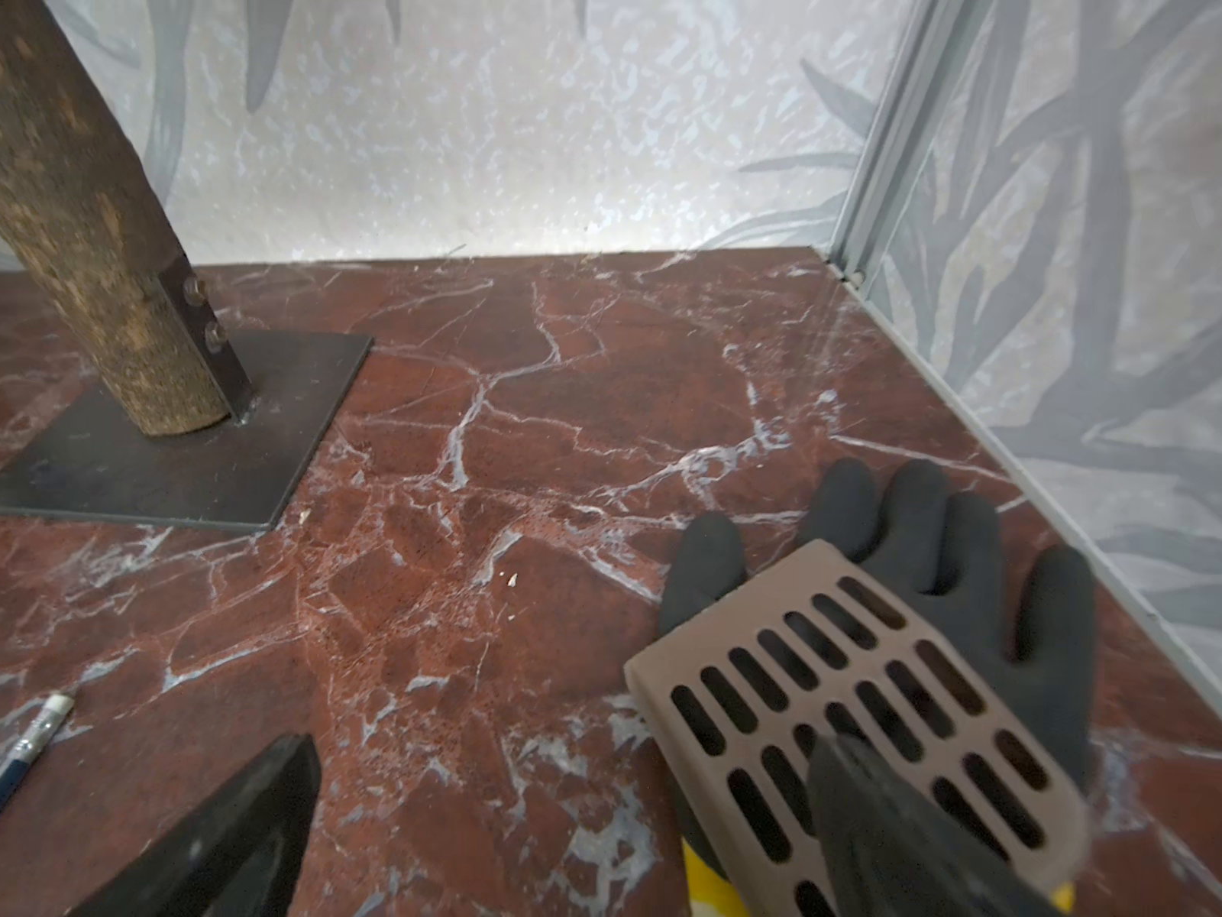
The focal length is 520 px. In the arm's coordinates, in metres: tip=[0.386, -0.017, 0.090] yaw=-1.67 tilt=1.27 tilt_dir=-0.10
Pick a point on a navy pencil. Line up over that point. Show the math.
Navy pencil: pixel (52, 720)
Spot straight below the gripper: (568, 862)
Gap right in the picture ~ -0.177 m
Gap up in the picture ~ 0.035 m
Picture right, in the arm's axes = (cos(yaw), sin(yaw)) = (cos(-1.67), sin(-1.67)) = (-0.099, -0.995)
Picture up, in the arm's axes = (-sin(yaw), cos(yaw)) = (0.995, -0.099)
Move = gap right * picture right + gap up * picture up = -0.177 * (-0.099, -0.995) + 0.035 * (0.995, -0.099) = (0.052, 0.173) m
New position = tip + move = (0.386, -0.017) + (0.052, 0.173) = (0.438, 0.156) m
Distance to move = sqrt(0.052**2 + 0.173**2) = 0.181 m
Lined up already (within 0.02 m)? 0.181 >= 0.02, so no
